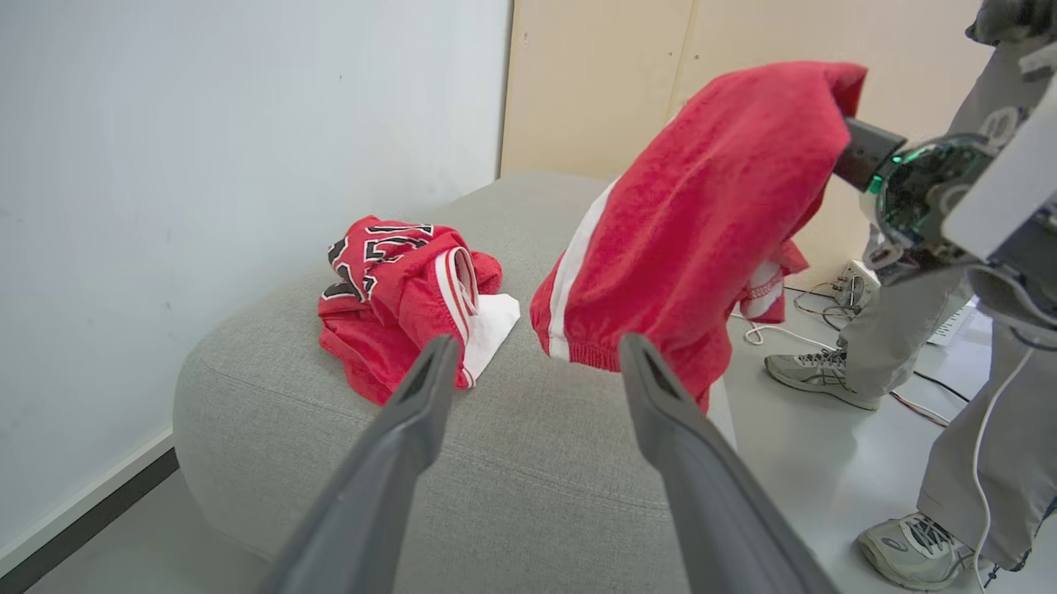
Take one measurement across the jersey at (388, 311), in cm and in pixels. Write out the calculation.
Actual size ≈ 18.2 cm
Edge pixels: (318, 302), (510, 329)
Apparent size = √((510 − 318)² + (329 − 302)²) = 194 px
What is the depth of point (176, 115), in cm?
49.4
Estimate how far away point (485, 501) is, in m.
0.307
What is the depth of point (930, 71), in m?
1.039
